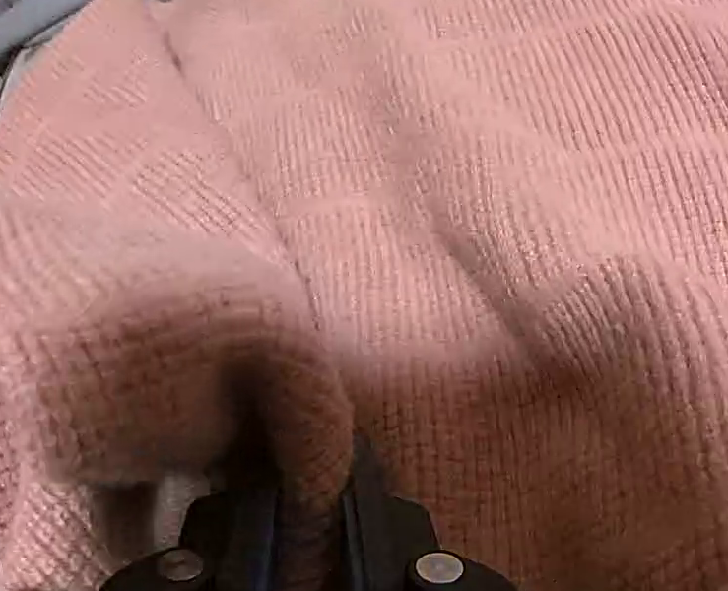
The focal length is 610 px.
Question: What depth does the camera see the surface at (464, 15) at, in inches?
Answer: 8

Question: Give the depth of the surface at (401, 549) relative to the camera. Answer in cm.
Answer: 8

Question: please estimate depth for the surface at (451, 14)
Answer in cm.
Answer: 19

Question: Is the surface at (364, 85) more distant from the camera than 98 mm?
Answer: yes

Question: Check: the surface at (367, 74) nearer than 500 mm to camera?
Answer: yes

